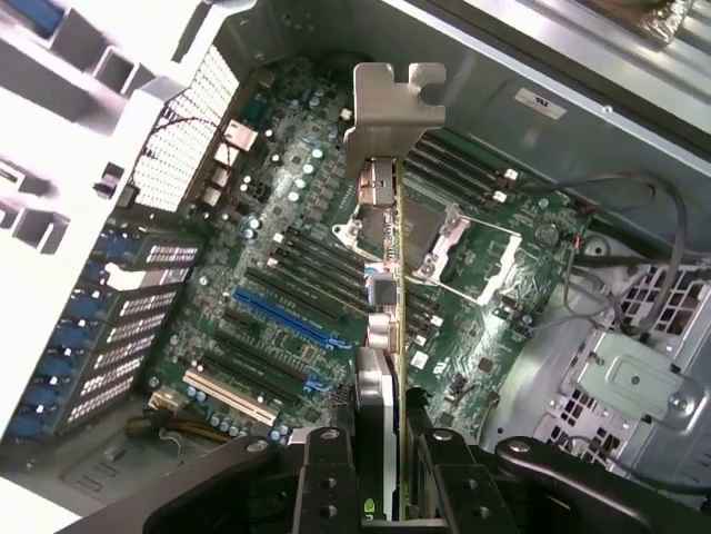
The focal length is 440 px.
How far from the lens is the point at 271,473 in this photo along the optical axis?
0.320 ft

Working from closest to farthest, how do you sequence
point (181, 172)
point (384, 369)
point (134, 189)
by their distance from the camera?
point (384, 369), point (134, 189), point (181, 172)

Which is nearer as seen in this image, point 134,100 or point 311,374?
point 134,100

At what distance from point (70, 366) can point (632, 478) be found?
1.262 ft

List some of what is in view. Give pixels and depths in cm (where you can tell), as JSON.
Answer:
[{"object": "bracket", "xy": [396, 106]}, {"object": "drive cage", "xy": [633, 391], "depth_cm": 30.2}, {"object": "gpu", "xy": [382, 323], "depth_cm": 15.2}, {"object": "motherboard", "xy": [278, 255], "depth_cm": 36.9}]

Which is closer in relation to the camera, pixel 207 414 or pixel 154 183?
pixel 154 183

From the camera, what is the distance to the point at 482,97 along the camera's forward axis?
295 millimetres

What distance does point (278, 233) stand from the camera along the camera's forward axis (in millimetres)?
360

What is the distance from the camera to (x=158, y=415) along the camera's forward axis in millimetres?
327

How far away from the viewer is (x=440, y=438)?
0.107 m

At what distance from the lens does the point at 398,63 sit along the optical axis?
0.311m

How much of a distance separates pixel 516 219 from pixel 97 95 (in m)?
0.387

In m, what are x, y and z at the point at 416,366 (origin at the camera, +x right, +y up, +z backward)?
(0.054, -0.082, -0.382)

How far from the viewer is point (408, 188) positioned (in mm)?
376

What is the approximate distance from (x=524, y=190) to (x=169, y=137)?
0.922ft

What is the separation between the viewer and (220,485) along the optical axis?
0.087 meters

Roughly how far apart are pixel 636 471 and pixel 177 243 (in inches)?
14.43

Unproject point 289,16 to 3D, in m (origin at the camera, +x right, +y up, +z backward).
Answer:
(-0.043, 0.170, -0.288)
